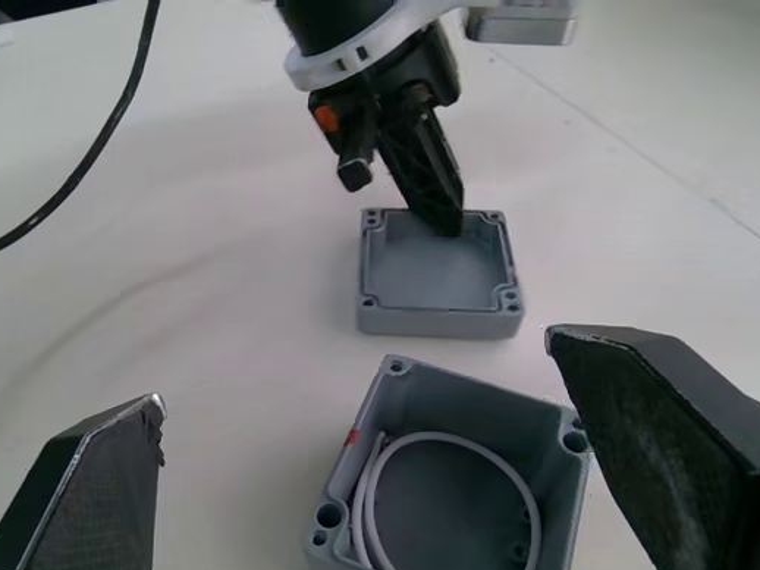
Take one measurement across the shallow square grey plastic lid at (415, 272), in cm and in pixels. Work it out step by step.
Real size ≈ 6.9 cm
Opposite edges: (360, 271), (516, 275)
Size in pixels = √((516 - 360)² + (275 - 271)²) = 156 px
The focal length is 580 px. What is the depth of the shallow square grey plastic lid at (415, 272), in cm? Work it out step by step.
Depth = focal length · real size / size in pixels = 580 · 6.9 / 156 = 25.7 cm
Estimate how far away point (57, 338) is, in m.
0.24
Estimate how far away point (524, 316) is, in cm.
25.6
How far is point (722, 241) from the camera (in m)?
0.30
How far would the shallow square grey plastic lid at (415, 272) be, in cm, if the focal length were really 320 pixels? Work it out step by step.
Depth = focal length · real size / size in pixels = 320 · 6.9 / 156 = 14.2 cm
